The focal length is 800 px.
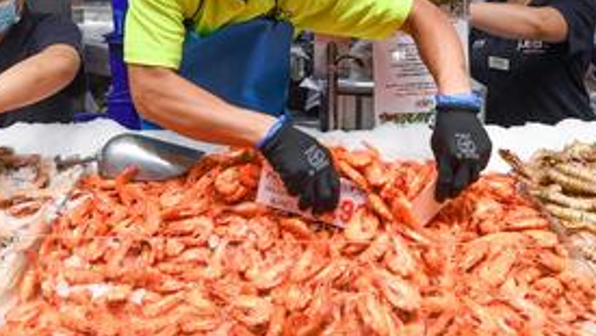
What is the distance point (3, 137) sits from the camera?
2.33 meters

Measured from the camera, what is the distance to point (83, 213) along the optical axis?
5.82ft

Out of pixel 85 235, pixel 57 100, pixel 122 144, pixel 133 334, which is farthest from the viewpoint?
pixel 57 100

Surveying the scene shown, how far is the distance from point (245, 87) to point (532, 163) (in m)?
0.82

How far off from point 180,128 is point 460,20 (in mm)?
1022

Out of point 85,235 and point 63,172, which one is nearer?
point 85,235

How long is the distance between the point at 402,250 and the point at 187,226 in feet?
1.48

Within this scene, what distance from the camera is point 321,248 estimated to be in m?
1.68

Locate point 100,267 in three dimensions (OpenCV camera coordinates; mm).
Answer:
(-388, 194, 1578)

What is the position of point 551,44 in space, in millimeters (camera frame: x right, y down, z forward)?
(1034, -509, 3307)

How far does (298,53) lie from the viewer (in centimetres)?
585

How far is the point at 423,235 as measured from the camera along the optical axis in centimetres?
175

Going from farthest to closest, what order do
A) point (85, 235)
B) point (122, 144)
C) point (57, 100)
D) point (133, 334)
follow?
point (57, 100) → point (122, 144) → point (85, 235) → point (133, 334)

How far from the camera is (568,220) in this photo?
186 cm

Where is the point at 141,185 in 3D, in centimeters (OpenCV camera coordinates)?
(-38, 4, 195)

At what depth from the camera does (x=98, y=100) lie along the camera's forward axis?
20.7 ft

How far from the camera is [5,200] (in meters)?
1.86

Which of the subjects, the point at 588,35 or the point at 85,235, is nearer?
the point at 85,235

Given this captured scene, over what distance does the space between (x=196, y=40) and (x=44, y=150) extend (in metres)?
0.54

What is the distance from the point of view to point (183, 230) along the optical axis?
5.59 feet

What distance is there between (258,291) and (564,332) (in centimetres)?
53

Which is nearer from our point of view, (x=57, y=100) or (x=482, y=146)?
(x=482, y=146)

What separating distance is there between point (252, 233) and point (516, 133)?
1.08 metres
